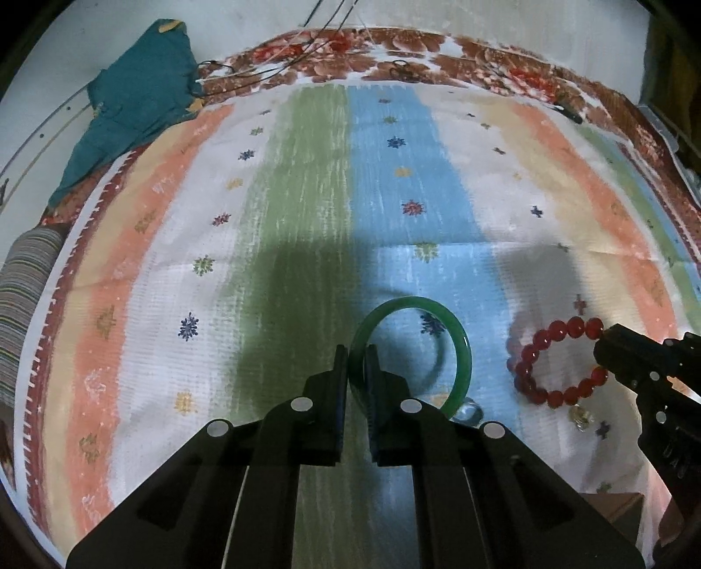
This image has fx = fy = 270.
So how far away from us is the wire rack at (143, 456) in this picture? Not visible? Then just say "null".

null

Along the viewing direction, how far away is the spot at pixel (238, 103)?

Around 0.398 m

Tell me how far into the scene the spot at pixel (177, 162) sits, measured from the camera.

Around 0.310 m

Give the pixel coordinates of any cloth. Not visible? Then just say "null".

(307, 197)

